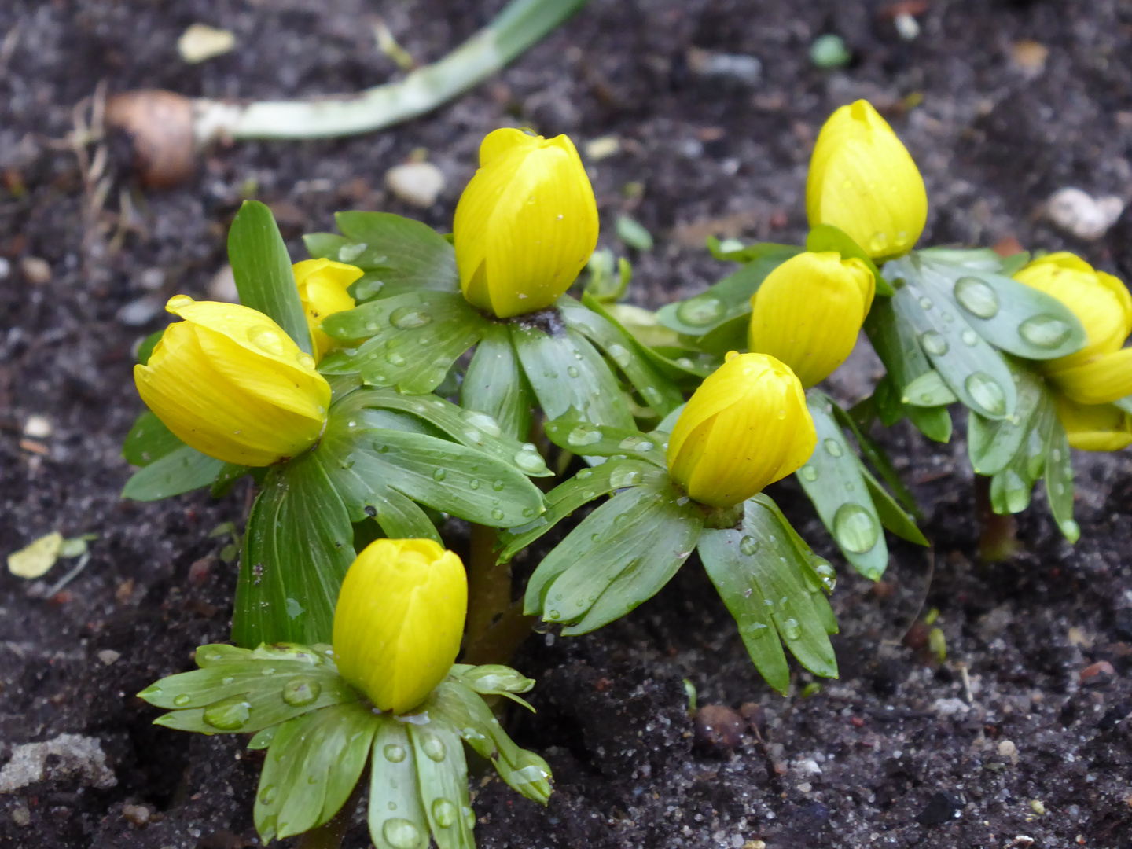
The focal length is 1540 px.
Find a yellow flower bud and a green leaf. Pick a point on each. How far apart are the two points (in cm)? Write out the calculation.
Yellow flower bud: at (233, 385), depth ≈ 16.0 cm
Green leaf: at (420, 470), depth ≈ 16.5 cm
Offset in the image plane ≈ 2.1 cm
Depth offset = 16.5 − 16.0 = 0.5 cm
Straight-line distance = √(offset in the image plane² + depth offset²) = √(2.1² + 0.5²) = 2.2 cm
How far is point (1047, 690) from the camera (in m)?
0.205
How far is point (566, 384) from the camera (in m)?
0.176
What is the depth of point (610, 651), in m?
0.200
